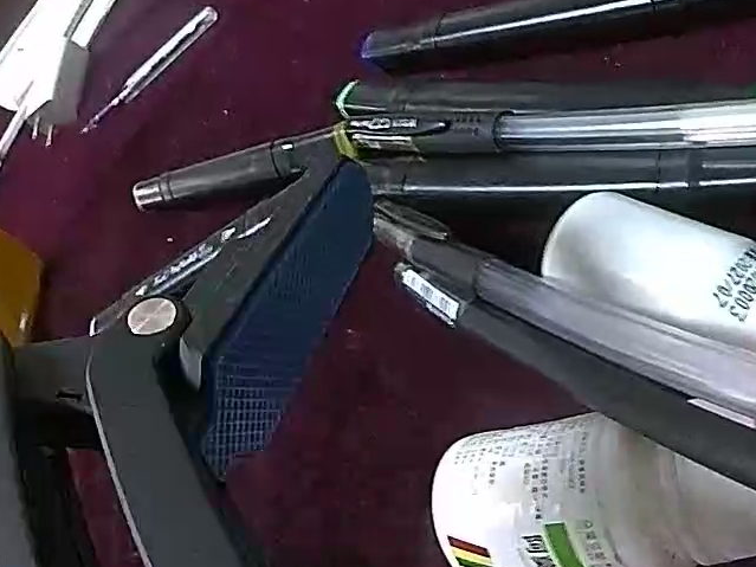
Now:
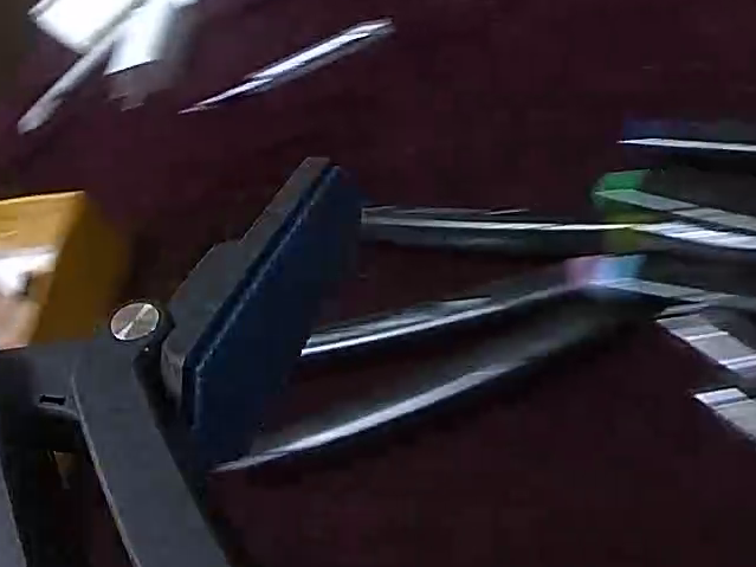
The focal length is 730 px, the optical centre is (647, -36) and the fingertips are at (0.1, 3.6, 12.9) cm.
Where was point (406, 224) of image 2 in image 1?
[193, 181]
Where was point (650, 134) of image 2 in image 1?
[371, 46]
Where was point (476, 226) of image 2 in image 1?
[242, 167]
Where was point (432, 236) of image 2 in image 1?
[207, 186]
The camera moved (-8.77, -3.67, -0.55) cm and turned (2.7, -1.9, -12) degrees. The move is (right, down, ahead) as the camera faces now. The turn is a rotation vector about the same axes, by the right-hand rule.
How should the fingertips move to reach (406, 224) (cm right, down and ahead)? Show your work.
Same point in image 1: (193, 181)
Lens distortion: too large to triangulate
Depth ≈ 23.6 cm
Right of the camera ≈ -8.5 cm
Down from the camera ≈ 9.2 cm
Offset = (right, down, depth) − fingertips = (-8.5, 9.2, 23.6) − (0.1, 3.6, 12.9) = (-8.6, 5.6, 10.7) cm
Would closing now pinch that exact spot? no
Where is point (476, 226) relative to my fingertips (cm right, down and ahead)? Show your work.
Same point in image 1: (242, 167)
Lens distortion: too large to triangulate
Depth ≈ 22.8 cm
Right of the camera ≈ -5.7 cm
Down from the camera ≈ 8.7 cm
Offset = (right, down, depth) − fingertips = (-5.7, 8.7, 22.8) − (0.1, 3.6, 12.9) = (-5.8, 5.1, 9.9) cm
Would closing now pinch that exact spot? no
